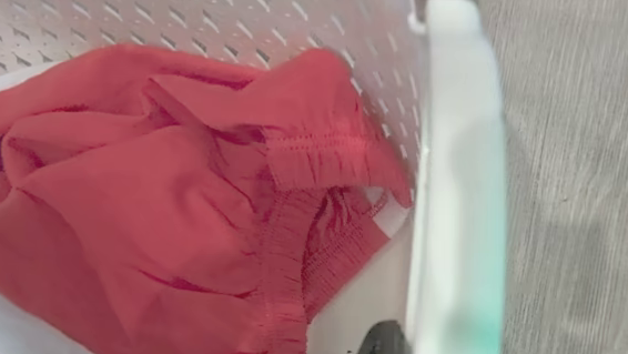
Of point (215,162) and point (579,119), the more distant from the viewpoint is point (579,119).
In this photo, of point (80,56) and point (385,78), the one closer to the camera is point (385,78).
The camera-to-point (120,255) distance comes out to 18.6 cm.
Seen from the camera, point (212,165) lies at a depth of 19.8 cm.
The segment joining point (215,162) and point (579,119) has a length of 22.4 cm.
